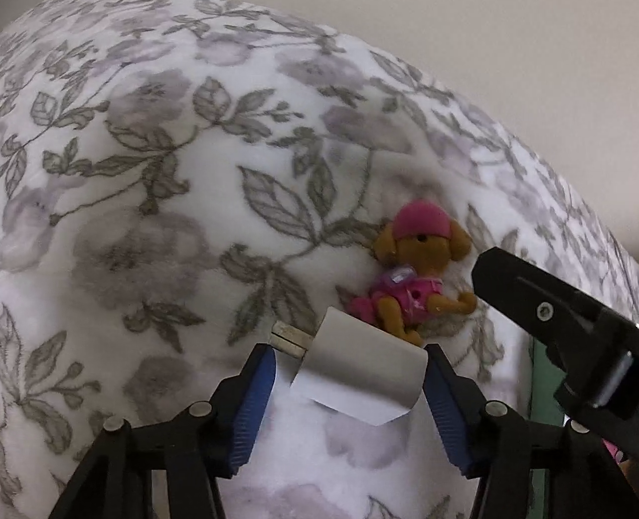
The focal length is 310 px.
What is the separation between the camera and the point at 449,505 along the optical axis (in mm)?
116

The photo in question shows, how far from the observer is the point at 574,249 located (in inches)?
9.27

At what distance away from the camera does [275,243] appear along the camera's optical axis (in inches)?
5.90

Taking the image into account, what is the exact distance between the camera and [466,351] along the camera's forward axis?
156 mm

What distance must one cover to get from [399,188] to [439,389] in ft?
0.434

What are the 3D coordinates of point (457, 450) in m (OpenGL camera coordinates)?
(0.036, -0.051, -0.064)

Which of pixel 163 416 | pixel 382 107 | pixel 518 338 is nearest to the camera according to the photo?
pixel 163 416

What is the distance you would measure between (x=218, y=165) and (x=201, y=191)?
0.77 inches

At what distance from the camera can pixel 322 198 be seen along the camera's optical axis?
168 millimetres

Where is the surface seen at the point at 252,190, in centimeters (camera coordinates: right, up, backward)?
(-3.6, 3.7, -15.8)

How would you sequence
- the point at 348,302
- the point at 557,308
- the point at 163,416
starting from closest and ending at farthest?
the point at 557,308
the point at 163,416
the point at 348,302

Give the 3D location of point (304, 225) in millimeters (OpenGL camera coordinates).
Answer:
(-8, 18, -158)

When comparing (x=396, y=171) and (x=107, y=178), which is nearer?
(x=107, y=178)

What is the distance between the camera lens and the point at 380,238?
0.504ft

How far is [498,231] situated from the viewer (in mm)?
201

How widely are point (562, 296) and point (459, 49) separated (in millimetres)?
293

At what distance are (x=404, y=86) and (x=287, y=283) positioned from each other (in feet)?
0.708

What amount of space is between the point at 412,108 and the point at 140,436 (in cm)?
27.4

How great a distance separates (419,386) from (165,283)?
0.375ft

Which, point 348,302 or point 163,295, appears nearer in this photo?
point 163,295

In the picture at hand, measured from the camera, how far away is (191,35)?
20.1cm

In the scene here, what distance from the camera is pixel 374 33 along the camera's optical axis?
25.4 centimetres

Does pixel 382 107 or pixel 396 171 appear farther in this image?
pixel 382 107
